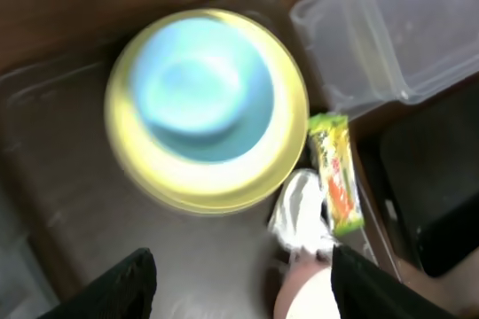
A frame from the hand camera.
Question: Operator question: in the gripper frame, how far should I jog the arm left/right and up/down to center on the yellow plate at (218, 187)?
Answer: left 2.0 cm, then down 7.4 cm

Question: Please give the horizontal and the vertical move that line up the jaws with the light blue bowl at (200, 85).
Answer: left 3.7 cm, then up 1.5 cm

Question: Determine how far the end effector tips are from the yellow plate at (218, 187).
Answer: 18.5 cm

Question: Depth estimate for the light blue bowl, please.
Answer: 27.6 cm

